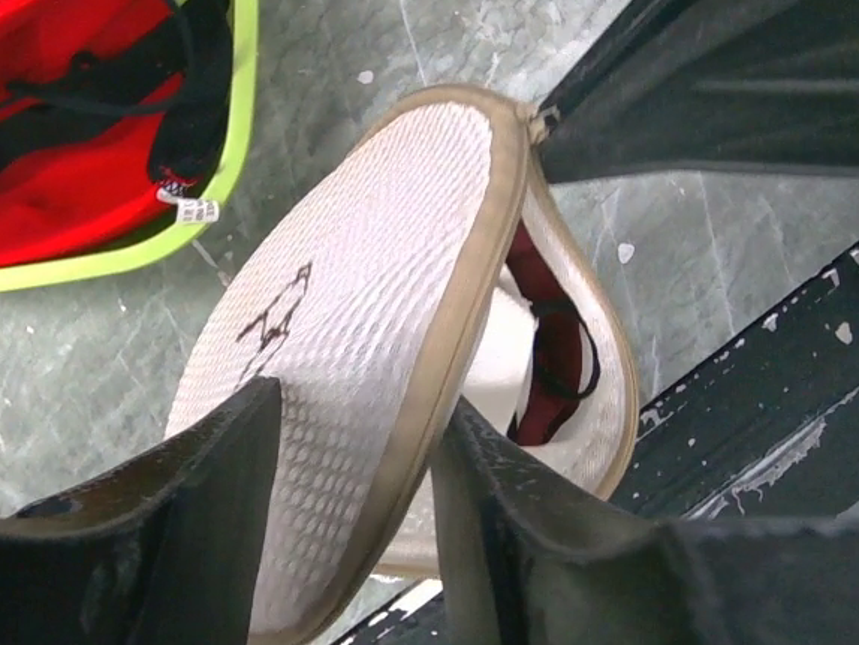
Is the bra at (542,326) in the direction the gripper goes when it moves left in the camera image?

No.

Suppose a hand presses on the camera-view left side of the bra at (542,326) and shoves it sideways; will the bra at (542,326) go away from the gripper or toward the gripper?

Away from the gripper.

